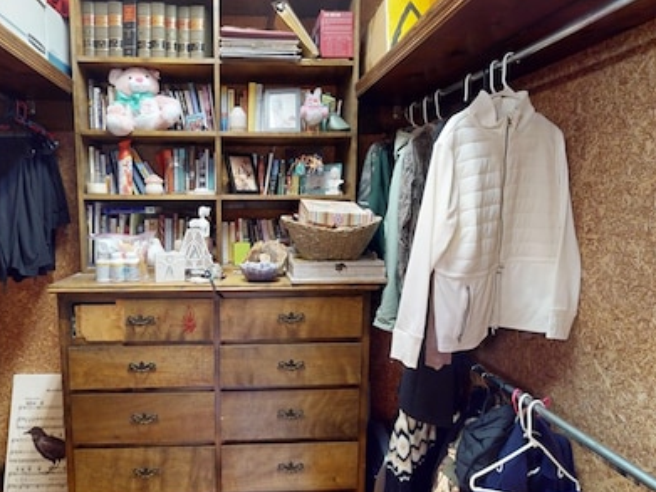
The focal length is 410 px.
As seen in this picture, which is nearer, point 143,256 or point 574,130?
point 574,130

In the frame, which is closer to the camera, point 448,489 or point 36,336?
point 448,489

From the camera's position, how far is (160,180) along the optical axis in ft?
5.35

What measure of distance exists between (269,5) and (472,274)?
4.65 feet

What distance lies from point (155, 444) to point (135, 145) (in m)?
1.25

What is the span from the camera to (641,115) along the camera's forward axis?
1.05m

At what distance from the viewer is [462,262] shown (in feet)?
3.78

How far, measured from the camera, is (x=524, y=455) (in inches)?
45.1

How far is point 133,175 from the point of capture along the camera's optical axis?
164cm

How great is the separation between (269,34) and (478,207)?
1061mm

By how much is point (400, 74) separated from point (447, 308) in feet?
2.67

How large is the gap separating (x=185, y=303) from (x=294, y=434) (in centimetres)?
64

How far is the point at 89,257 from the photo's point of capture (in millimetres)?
1570

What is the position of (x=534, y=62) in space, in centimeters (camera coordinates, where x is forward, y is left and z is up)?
(130, -56, 52)

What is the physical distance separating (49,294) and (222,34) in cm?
140

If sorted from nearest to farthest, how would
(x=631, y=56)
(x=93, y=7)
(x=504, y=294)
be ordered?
1. (x=631, y=56)
2. (x=504, y=294)
3. (x=93, y=7)

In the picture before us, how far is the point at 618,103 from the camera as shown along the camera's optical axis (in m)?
1.10

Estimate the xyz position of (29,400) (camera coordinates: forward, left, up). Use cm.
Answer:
(170, 141, -73)

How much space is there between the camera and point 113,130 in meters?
1.49

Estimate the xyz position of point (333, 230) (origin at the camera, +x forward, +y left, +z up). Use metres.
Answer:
(1.44, 0.00, 0.05)

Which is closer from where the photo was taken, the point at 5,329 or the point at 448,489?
the point at 448,489

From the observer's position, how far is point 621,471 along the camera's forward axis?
1.00 m

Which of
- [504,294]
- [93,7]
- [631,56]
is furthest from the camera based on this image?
[93,7]
